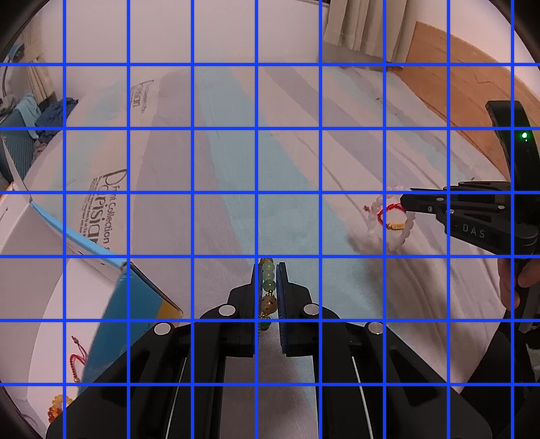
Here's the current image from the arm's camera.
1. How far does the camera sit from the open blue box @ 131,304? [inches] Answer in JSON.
{"answer_in": 4.3}
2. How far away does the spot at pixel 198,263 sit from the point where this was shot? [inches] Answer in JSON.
{"answer_in": 9.4}
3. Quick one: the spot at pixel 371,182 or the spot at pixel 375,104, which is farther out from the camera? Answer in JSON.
{"answer": "spot at pixel 375,104"}
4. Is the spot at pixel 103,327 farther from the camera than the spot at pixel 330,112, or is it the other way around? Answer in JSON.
{"answer": "spot at pixel 330,112"}
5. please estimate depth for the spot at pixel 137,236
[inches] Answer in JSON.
{"answer_in": 9.9}
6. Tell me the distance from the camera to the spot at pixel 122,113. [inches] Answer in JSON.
{"answer_in": 19.9}
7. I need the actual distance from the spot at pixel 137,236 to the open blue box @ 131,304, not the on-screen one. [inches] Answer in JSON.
{"answer_in": 6.9}
